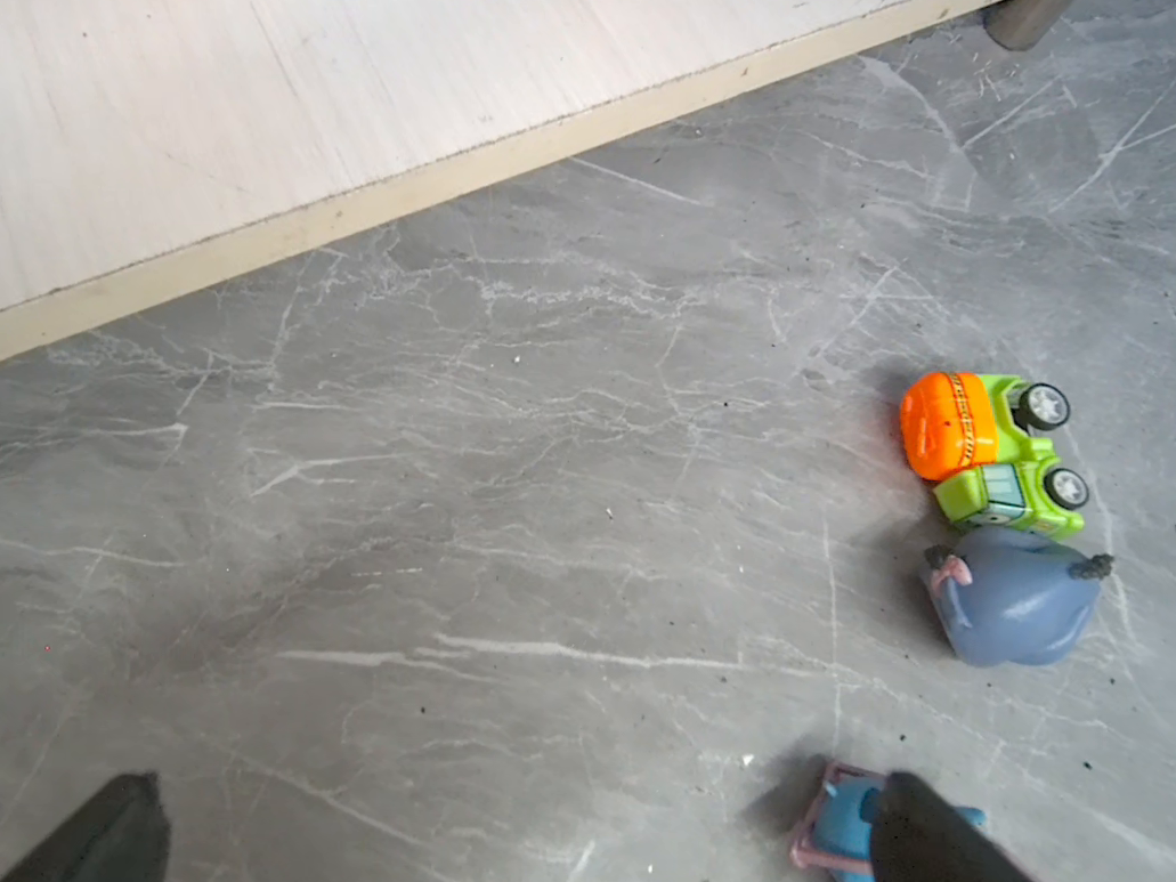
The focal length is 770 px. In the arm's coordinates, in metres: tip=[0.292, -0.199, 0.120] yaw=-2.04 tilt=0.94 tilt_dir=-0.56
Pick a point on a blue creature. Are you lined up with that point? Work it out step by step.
Blue creature: pixel (837, 823)
Going straight down, the gripper lands at: (456, 810)
Error right in the picture: about 0.088 m
Error up in the picture: about -0.003 m
Picture right, in the arm's axes = (cos(yaw), sin(yaw)) = (cos(-2.04), sin(-2.04)) = (-0.452, -0.892)
Picture up, in the arm's axes = (-sin(yaw), cos(yaw)) = (0.892, -0.452)
Move = error right * picture right + error up * picture up = 0.088 * (-0.452, -0.892) + (-0.003) * (0.892, -0.452) = (-0.042, -0.077) m
Target = tip + move = (0.292, -0.199) + (-0.042, -0.077) = (0.250, -0.276) m
Length of the move = sqrt((-0.042)^2 + (-0.077)^2) = 0.088 m
Lined up (within 0.02 m)? 0.088 >= 0.02, so no
